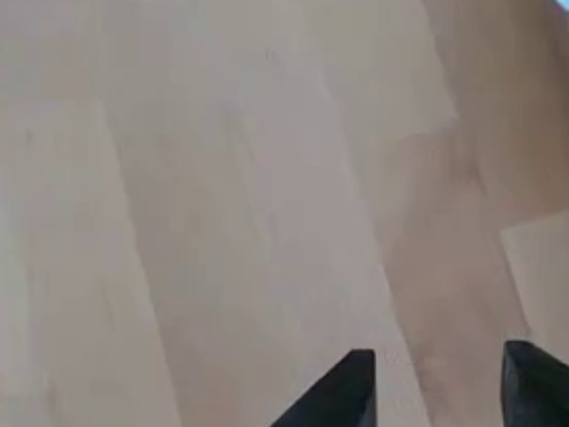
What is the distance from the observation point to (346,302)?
0.259 metres

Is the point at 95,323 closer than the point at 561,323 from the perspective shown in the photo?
No

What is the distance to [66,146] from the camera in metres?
0.293

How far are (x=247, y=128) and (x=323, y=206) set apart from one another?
0.046 meters

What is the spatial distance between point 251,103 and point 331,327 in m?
0.098

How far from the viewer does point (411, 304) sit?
0.254 meters

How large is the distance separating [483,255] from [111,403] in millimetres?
158

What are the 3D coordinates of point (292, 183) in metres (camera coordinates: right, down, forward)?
(0.004, -0.012, 0.273)

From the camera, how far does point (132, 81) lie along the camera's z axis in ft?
0.967

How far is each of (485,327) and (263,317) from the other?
8.7cm

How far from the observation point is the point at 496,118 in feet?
0.869

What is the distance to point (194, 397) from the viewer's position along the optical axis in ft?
0.856

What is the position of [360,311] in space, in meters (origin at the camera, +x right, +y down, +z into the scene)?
(0.030, 0.038, 0.257)

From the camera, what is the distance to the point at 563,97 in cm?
26.2

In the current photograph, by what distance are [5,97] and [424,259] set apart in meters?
0.190

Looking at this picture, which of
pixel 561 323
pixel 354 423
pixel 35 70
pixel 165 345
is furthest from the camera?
pixel 35 70

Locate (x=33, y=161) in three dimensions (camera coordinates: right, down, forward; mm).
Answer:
(-103, -21, 294)

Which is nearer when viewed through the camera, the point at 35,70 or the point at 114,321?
the point at 114,321

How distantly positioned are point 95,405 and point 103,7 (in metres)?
0.168

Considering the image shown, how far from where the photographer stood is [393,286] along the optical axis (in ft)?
0.844

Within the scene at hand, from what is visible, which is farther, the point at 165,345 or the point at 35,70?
the point at 35,70

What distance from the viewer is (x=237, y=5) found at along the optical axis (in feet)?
0.966

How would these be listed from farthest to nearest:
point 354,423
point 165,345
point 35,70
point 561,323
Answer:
point 35,70
point 165,345
point 561,323
point 354,423
